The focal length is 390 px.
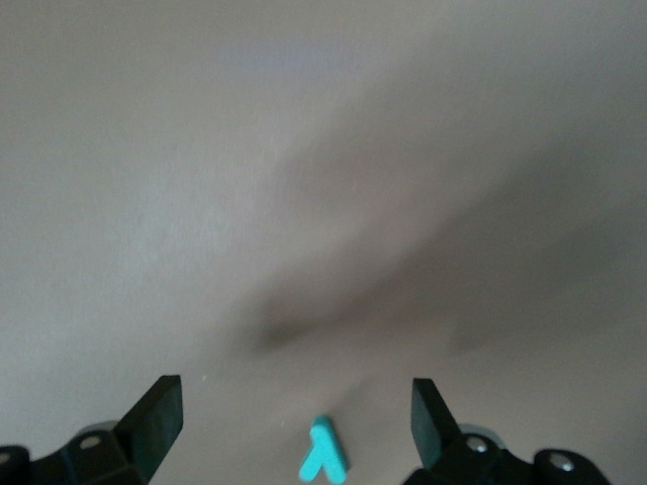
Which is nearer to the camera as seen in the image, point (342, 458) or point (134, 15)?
point (134, 15)

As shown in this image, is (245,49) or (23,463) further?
(245,49)

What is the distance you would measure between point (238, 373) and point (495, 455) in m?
0.132

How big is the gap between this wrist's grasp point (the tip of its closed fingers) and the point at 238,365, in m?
0.047

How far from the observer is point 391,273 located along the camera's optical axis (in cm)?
18.3

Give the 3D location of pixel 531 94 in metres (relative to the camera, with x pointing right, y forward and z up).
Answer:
(0.088, 0.166, 0.064)

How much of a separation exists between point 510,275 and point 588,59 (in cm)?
9.7

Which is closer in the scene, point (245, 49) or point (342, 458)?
point (245, 49)

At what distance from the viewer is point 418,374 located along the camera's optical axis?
192 mm

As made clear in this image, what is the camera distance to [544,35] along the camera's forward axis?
6.34 inches

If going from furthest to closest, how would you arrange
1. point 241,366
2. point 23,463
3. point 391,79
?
1. point 241,366
2. point 391,79
3. point 23,463

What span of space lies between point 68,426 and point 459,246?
0.737 feet

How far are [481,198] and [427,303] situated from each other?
54 mm

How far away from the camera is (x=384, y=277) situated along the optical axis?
184 millimetres

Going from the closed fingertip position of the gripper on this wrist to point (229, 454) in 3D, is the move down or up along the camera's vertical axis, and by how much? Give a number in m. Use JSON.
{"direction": "down", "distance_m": 0.052}

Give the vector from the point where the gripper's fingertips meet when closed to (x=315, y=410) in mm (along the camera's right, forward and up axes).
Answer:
(6, 35, -25)

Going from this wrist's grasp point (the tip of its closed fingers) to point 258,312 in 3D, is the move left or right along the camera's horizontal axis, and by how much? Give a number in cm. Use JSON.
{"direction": "left", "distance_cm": 2.2}

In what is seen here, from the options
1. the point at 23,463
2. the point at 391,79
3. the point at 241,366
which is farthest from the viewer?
the point at 241,366

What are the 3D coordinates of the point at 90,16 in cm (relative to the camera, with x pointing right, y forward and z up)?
(-10.3, 17.0, 10.0)

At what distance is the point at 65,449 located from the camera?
10.3 centimetres

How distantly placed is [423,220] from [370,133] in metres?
0.046

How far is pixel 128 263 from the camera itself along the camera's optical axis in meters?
0.190

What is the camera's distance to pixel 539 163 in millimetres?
171

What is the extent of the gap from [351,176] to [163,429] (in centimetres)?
12.3

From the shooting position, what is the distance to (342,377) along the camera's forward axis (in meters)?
0.195

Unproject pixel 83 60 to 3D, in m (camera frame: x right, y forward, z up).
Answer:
(-0.109, 0.173, 0.082)

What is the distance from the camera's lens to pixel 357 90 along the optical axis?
6.66 inches
